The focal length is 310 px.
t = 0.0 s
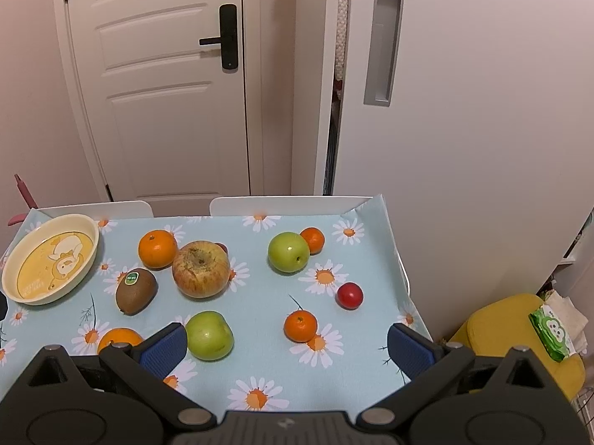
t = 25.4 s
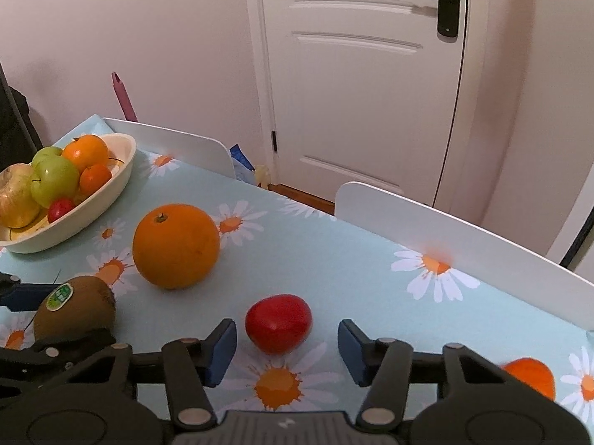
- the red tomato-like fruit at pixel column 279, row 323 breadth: 1.4 inches
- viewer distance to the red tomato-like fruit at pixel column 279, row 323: 6.0 inches
